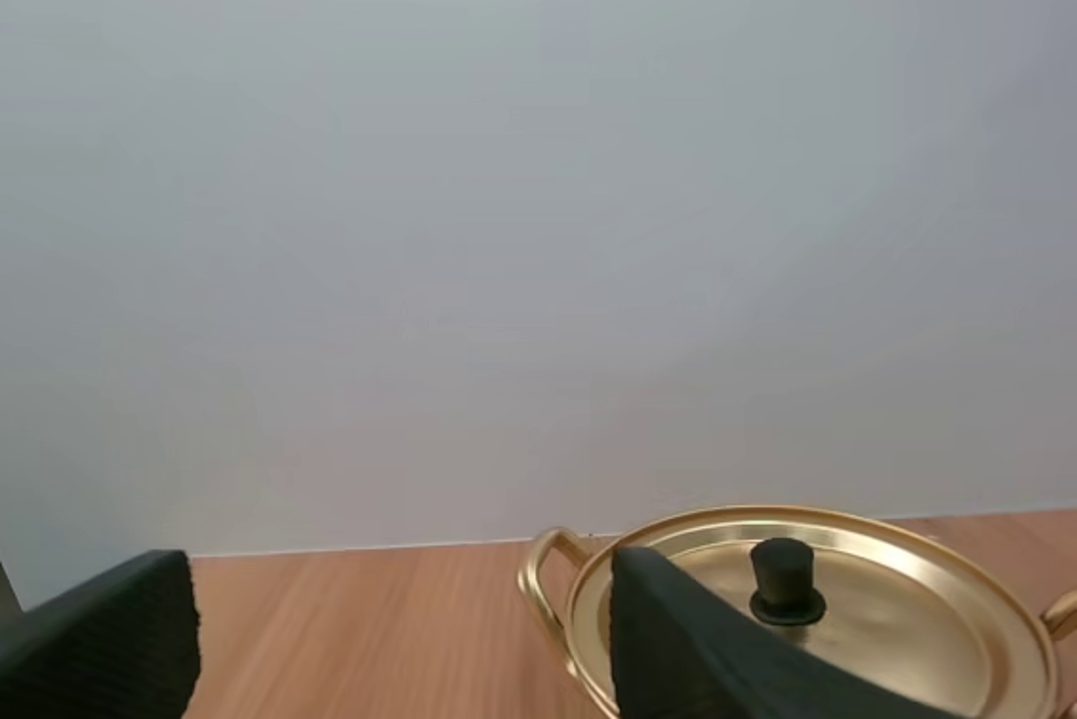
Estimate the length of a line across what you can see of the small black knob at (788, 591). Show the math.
True span ≈ 3.1 cm
Endpoints: (788, 538), (788, 624)
Span in the image = 624 - 538 = 86 px
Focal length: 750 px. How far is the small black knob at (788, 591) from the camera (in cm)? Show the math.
Distance = focal length · true span / span in the image = 750 · 3.1 / 86 = 27.0 cm
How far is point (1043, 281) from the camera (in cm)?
41.6
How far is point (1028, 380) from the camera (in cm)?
43.6
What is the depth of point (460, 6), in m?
0.393
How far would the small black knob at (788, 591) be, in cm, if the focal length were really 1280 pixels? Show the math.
Distance = focal length · true span / span in the image = 1280 · 3.1 / 86 = 46.1 cm
